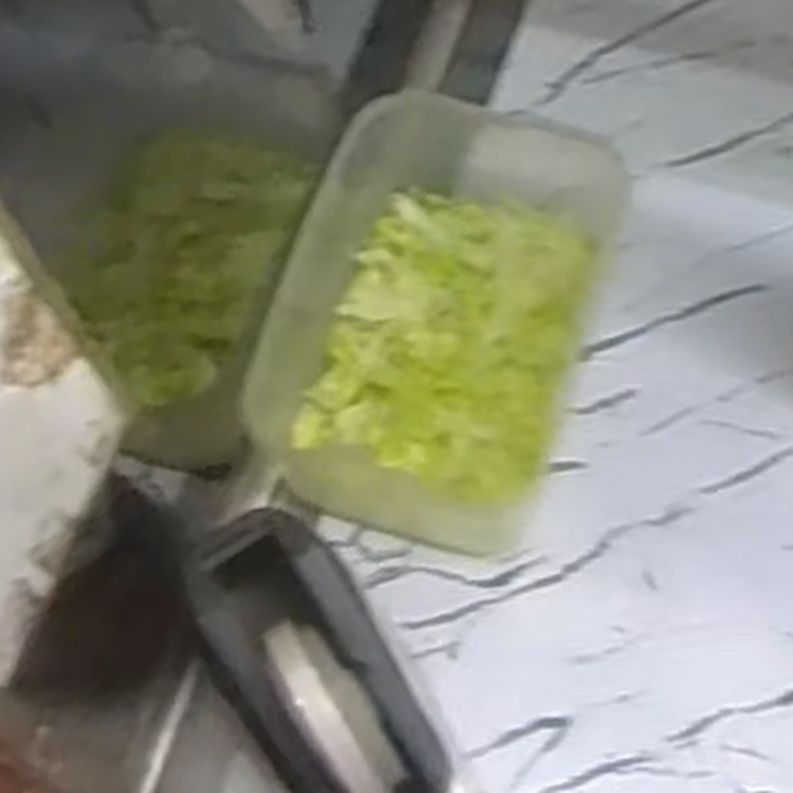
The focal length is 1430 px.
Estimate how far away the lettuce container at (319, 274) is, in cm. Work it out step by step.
Edges: (491, 109), (355, 523)
Physical size: about 21.0 cm
Apparent size = sqrt((491 - 355)^2 + (523 - 109)^2) = 436 px
Depth = focal length * physical size / apparent size = 1430 * 21.0 / 436 = 68.9 cm
